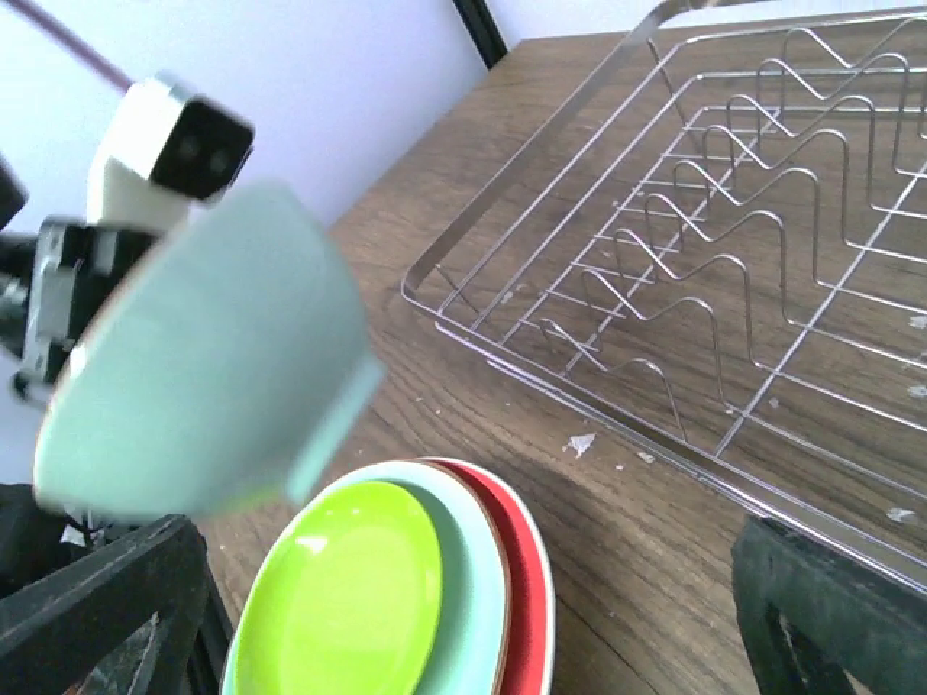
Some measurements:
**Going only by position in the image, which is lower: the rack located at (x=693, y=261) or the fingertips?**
the fingertips

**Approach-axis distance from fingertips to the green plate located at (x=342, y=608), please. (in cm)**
approximately 15.9 cm

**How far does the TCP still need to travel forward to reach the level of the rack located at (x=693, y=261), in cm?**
approximately 31.9 cm

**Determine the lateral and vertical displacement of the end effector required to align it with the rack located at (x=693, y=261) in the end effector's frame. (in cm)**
right by 15.9 cm / down by 4.2 cm

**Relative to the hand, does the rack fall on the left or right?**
right

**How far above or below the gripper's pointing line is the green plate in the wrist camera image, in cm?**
down by 20.5 cm

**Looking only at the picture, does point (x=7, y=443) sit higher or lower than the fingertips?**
higher

